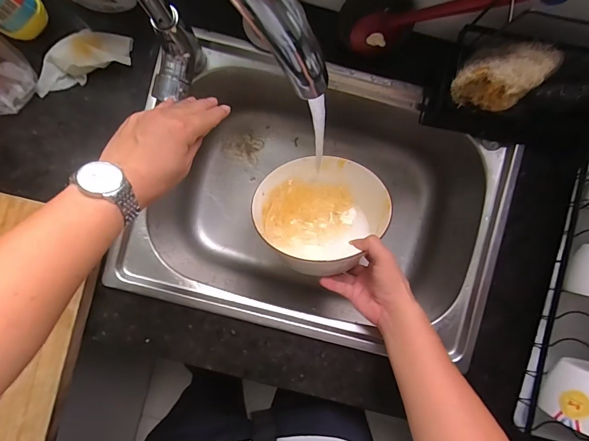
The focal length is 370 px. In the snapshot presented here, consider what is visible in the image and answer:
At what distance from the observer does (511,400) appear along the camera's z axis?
0.50 m

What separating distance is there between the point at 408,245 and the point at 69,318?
1.807 ft

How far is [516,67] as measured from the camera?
0.36m

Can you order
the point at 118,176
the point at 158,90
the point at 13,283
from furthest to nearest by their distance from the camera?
the point at 158,90
the point at 118,176
the point at 13,283

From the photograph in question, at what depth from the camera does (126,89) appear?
1.667ft

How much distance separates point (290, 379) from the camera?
523 millimetres

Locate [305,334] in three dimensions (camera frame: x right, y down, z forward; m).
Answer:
(0.016, 0.162, 0.520)

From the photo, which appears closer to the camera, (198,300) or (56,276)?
(56,276)

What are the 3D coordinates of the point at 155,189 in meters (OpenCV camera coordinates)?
(-0.137, -0.030, 0.362)

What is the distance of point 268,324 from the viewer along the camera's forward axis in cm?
51.8

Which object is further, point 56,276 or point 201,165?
point 201,165

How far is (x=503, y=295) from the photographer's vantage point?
53.7cm

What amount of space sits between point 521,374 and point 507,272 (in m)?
0.14

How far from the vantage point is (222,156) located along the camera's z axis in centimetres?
68.3

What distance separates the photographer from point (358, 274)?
0.55 meters

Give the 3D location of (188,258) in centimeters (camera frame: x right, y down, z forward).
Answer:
(-17.2, 6.2, 60.1)

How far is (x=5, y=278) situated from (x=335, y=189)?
1.534 feet

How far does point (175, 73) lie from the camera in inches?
18.00

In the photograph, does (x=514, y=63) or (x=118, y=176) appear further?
(x=514, y=63)

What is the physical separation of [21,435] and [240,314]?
32.3 cm

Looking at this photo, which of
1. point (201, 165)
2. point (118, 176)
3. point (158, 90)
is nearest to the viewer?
point (118, 176)

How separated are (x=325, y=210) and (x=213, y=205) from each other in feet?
0.71

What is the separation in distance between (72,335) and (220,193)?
32.6 centimetres
